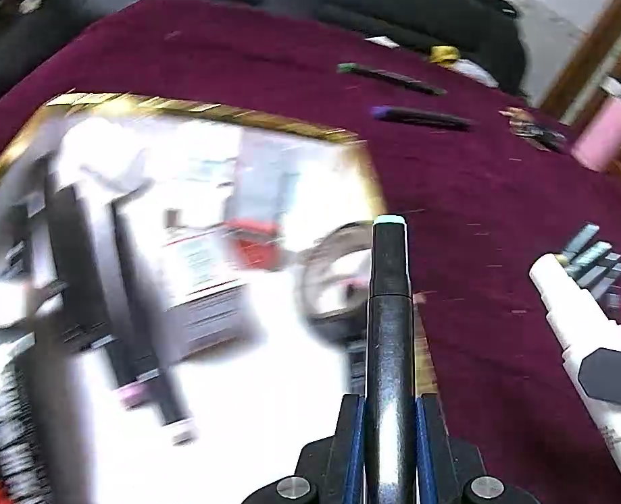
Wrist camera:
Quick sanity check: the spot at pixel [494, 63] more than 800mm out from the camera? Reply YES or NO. YES.
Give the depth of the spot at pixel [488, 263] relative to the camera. 305mm.
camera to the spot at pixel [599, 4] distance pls 1309mm.
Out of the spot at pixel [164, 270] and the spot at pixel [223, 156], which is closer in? The spot at pixel [164, 270].
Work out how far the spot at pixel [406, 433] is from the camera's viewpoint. 101mm.
